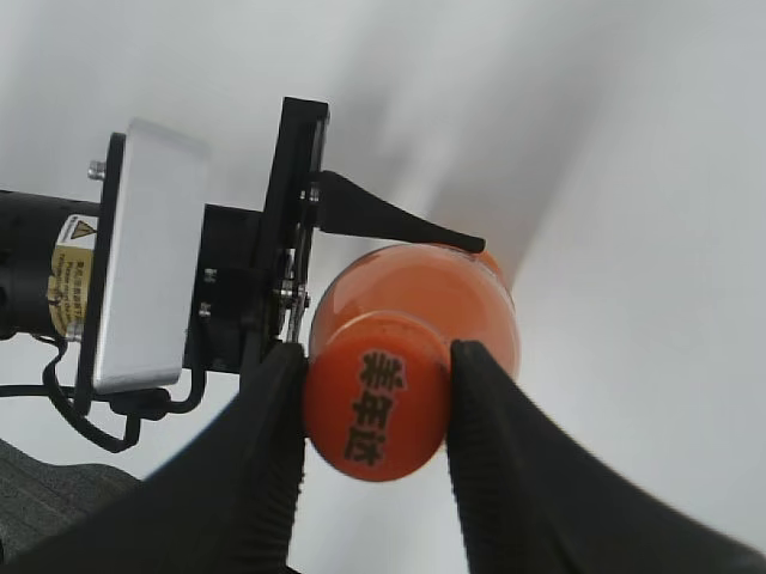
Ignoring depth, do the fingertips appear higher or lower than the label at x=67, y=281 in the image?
The fingertips are lower in the image.
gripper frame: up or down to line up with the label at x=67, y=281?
To aim directly at the label at x=67, y=281, the end effector must shift, in its own frame, down.
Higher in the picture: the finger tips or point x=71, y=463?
The finger tips are higher in the picture.
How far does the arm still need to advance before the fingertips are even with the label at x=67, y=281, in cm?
The label at x=67, y=281 lies ahead of the gripper tips, along the gripper axis, by 9.6cm.
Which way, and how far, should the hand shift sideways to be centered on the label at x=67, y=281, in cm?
The left-right offset of the label at x=67, y=281 with respect to the end effector is 11.1cm left.
